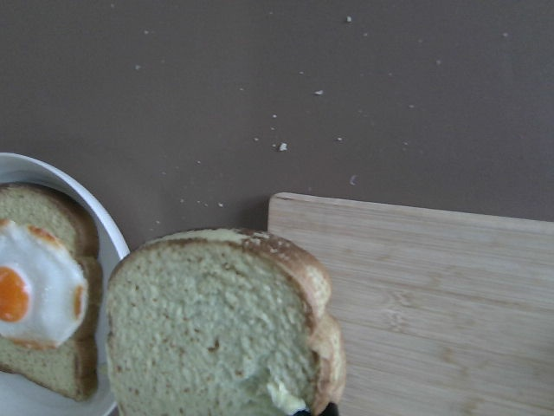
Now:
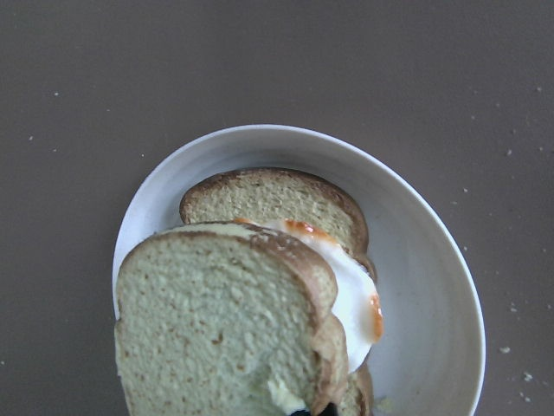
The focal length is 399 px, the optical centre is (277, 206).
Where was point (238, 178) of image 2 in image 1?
[8, 190]
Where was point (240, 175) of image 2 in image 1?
[9, 187]
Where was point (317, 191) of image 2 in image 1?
[55, 207]
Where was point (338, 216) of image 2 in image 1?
[67, 227]
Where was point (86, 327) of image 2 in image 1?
out of view
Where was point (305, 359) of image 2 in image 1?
moved
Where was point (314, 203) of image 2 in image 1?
[54, 216]
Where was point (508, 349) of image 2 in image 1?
hidden
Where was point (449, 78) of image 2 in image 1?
[150, 142]
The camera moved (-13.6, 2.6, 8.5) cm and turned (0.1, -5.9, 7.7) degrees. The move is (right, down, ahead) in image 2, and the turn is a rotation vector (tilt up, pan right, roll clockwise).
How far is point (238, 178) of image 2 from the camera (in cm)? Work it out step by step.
Same point in image 1: (8, 190)
Lens distortion: small
With the camera's turn undone = (8, 190) rotated by (-0.1, 5.9, -7.7) degrees = (64, 223)
Disparity in x = 64 - 238 = -174 px
Pixels from centre = 64 - 277 = -213 px
Depth = (focal length * move right - pixels from centre * move ahead) / disparity = (399 * (-13.6) - (-213) * 8.5) / (-174) = (-5426.4 - (-1810.5)) / (-174) = -3615.9 / (-174) = 20.8 cm
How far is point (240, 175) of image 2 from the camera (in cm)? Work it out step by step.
Same point in image 1: (9, 187)
Lens distortion: small
With the camera's turn undone = (9, 187) rotated by (-0.1, 5.9, -7.7) degrees = (65, 220)
Disparity in x = 65 - 240 = -175 px
Pixels from centre = 65 - 277 = -212 px
Depth = (focal length * move right - pixels from centre * move ahead) / disparity = (399 * (-13.6) - (-212) * 8.5) / (-175) = (-5426.4 - (-1802)) / (-175) = -3624.4 / (-175) = 20.7 cm
